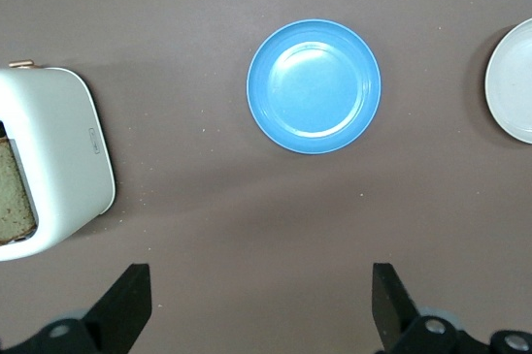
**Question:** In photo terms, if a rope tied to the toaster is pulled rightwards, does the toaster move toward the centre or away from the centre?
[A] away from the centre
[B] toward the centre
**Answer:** [B] toward the centre

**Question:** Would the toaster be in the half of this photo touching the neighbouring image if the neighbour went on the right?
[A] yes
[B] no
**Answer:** [B] no

